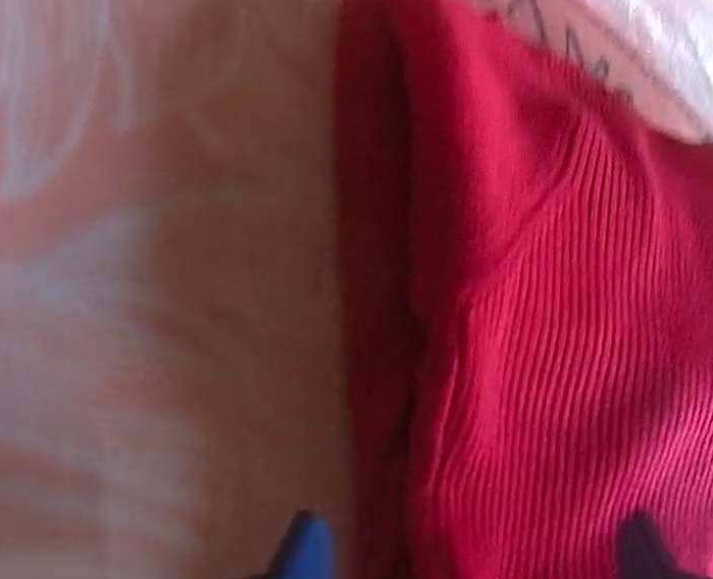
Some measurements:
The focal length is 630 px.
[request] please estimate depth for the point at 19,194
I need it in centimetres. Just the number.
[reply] 14.0
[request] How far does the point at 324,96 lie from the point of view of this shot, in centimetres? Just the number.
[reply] 20.8
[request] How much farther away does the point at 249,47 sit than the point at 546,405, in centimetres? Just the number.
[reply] 2.8
